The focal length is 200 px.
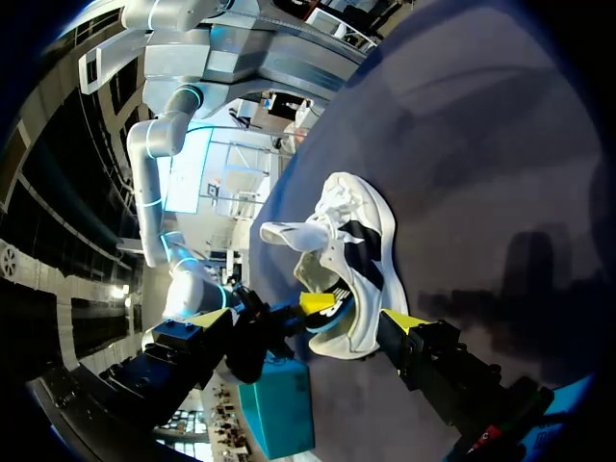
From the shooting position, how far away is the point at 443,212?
200 millimetres

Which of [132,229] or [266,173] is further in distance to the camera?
[132,229]

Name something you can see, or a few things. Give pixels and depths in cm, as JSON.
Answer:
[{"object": "shoe", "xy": [350, 240], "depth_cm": 24.9}]

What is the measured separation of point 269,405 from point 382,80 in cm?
74.0

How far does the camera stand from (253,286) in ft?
3.265

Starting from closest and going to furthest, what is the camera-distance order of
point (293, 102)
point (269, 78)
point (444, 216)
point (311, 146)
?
1. point (444, 216)
2. point (311, 146)
3. point (269, 78)
4. point (293, 102)

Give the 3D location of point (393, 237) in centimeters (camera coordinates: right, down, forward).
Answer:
(12.1, 0.2, 26.5)

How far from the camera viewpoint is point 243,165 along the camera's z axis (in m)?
3.527

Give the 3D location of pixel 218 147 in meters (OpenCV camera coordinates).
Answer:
(-1.589, -1.583, 3.174)

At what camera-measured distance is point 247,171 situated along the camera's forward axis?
3.553 meters

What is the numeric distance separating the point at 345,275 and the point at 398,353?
154 millimetres

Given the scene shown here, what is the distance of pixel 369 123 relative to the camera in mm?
326

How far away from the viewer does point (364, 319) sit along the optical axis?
205 mm

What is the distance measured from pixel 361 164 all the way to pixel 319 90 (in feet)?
1.984

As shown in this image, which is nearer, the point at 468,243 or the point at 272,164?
the point at 468,243

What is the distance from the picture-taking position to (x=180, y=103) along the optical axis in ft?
1.511

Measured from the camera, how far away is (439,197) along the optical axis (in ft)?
0.674

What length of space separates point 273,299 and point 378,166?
571 mm
